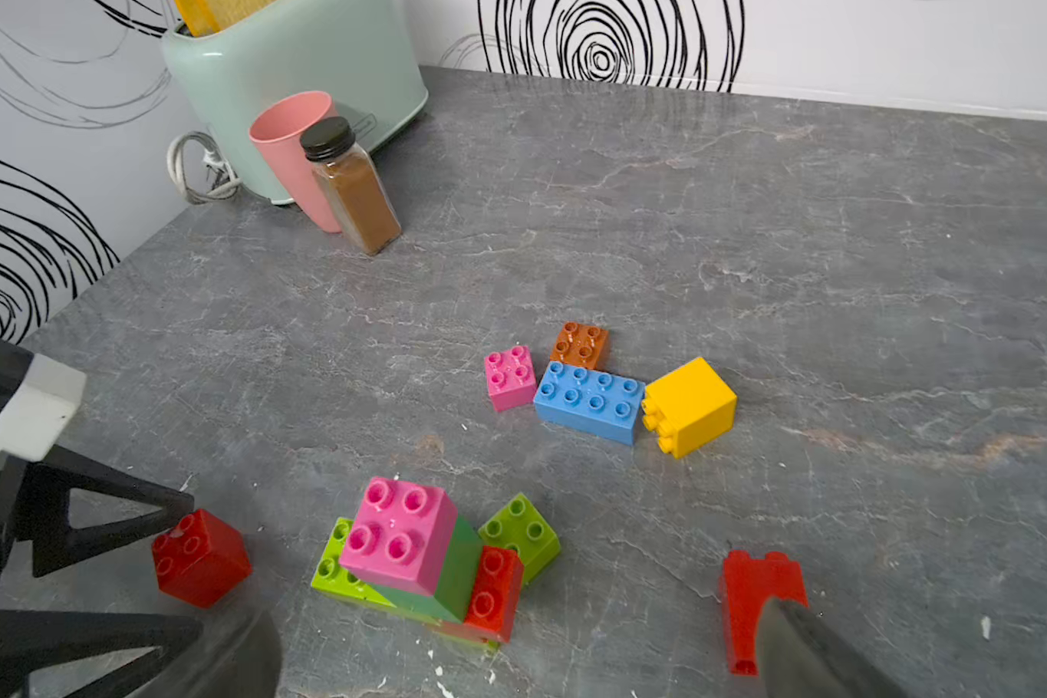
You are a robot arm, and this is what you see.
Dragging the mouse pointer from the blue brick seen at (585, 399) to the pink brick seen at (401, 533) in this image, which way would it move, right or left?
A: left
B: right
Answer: A: left
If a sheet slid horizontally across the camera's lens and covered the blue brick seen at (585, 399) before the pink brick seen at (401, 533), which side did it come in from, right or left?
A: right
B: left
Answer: A: right
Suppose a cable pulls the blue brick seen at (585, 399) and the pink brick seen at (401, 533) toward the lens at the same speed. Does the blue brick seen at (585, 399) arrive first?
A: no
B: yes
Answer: A: no
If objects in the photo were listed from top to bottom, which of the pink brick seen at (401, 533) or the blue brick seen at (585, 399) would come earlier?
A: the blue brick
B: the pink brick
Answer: A: the blue brick
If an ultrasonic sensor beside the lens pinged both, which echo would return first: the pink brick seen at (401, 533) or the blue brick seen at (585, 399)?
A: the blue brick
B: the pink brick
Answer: B: the pink brick
